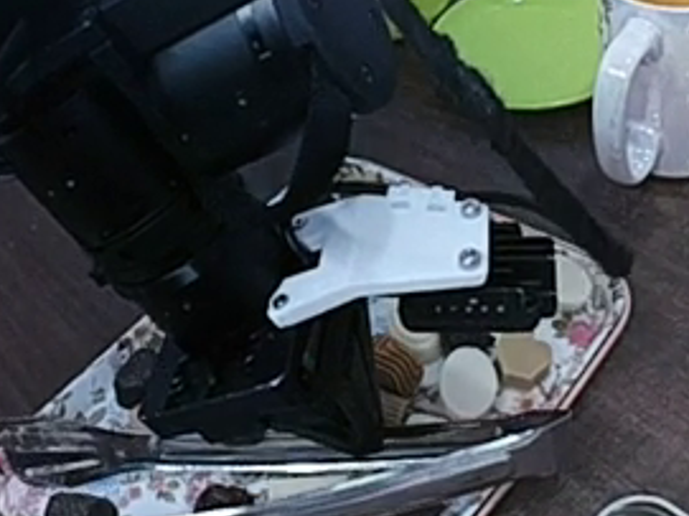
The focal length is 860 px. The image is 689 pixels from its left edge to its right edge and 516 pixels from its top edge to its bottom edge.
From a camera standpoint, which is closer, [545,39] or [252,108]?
[252,108]

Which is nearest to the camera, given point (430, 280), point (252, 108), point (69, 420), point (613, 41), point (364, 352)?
point (252, 108)

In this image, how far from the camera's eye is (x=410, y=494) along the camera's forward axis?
1.155ft

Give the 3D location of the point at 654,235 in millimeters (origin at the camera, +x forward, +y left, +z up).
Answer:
(452, -169, 10)

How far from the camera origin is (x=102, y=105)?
0.236m

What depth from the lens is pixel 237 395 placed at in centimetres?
28.3

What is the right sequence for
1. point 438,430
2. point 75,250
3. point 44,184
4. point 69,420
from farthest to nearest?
point 75,250, point 69,420, point 438,430, point 44,184

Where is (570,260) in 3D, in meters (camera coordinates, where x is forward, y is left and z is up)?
(0.427, -0.114, -0.002)

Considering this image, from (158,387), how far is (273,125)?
11.9cm

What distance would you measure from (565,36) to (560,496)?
33.7 centimetres

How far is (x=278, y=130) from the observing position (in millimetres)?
232

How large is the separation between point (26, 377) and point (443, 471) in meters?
0.260

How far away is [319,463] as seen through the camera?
0.371 m

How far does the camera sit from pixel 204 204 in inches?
10.57

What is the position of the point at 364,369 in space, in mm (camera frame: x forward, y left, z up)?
(329, -8, -43)

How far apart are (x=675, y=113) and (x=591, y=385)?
0.150 metres

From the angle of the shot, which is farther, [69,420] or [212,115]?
[69,420]

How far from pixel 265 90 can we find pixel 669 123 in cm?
29.3

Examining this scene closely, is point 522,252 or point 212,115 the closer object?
point 212,115

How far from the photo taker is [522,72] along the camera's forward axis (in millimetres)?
561

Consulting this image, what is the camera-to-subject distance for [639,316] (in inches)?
16.55

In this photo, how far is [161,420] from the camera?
0.294 meters

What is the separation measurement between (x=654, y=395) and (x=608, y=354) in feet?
0.105
